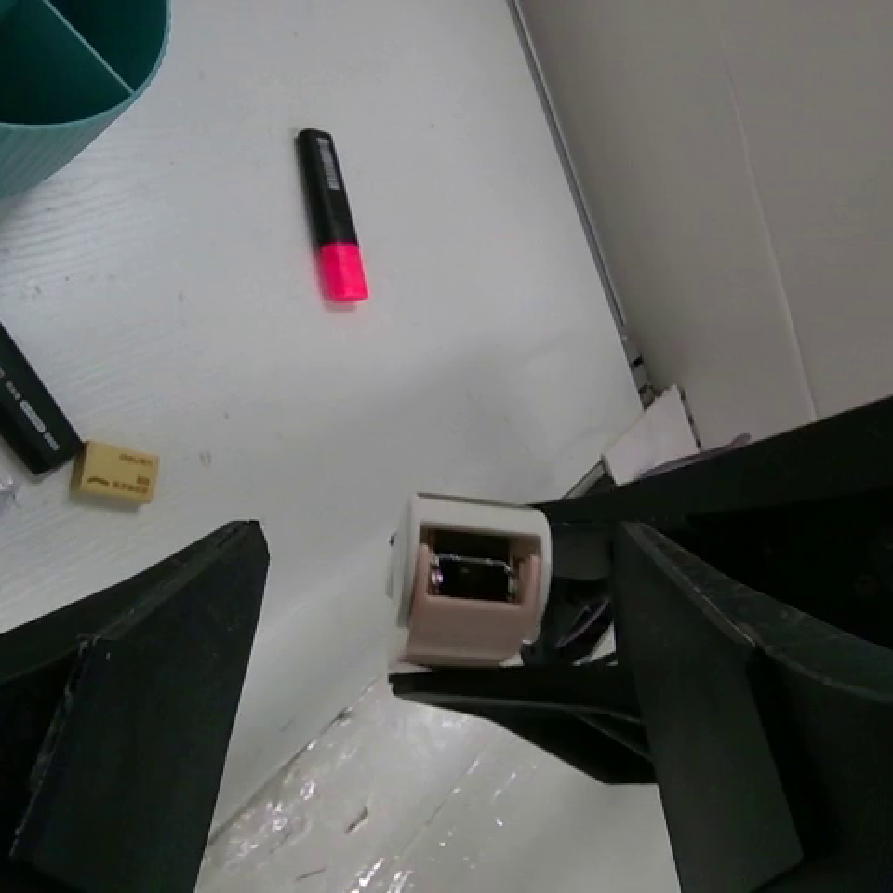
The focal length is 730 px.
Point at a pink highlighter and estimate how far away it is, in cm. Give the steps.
Pixel: (339, 255)
Edges: (316, 131), (348, 301)
Span in the image = sqrt((348 - 316)^2 + (301 - 131)^2) = 173 px
Physical span: about 10.4 cm
Distance from the camera = focal length * physical span / span in the image = 730 * 10.4 / 173 = 43.9 cm
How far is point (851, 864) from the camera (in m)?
0.065
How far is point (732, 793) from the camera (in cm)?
8.5
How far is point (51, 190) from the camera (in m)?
0.324
